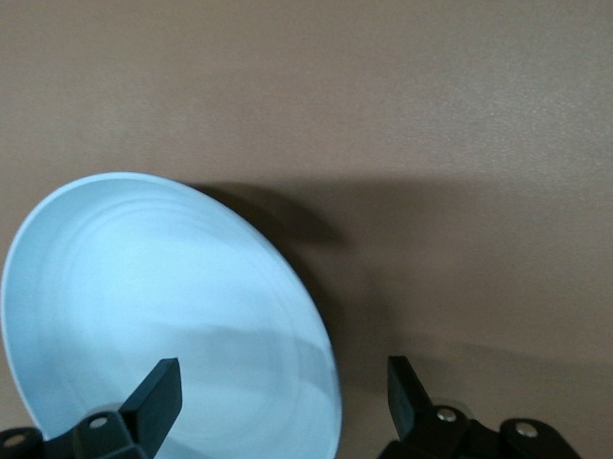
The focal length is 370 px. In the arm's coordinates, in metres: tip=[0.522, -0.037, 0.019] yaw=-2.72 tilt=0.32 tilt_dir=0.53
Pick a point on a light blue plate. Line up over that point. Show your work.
Light blue plate: at (164, 288)
Going straight down, the gripper lands at: (297, 349)
Offset right in the picture ≈ -0.077 m
Offset up in the picture ≈ 0.024 m
Picture right, in the arm's axes = (cos(yaw), sin(yaw)) = (cos(-2.72), sin(-2.72)) = (-0.912, -0.409)
Picture up, in the arm's axes = (-sin(yaw), cos(yaw)) = (0.409, -0.912)
Move = offset right × picture right + offset up × picture up = -0.077 × (-0.912, -0.409) + 0.024 × (0.409, -0.912) = (0.080, 0.010) m
Goal = tip + move = (0.522, -0.037) + (0.080, 0.010) = (0.602, -0.027) m
Distance to move = √(0.080² + 0.010²) = 0.081 m
Lined up before moving (within 0.02 m)? 0.081 ≥ 0.02, so no
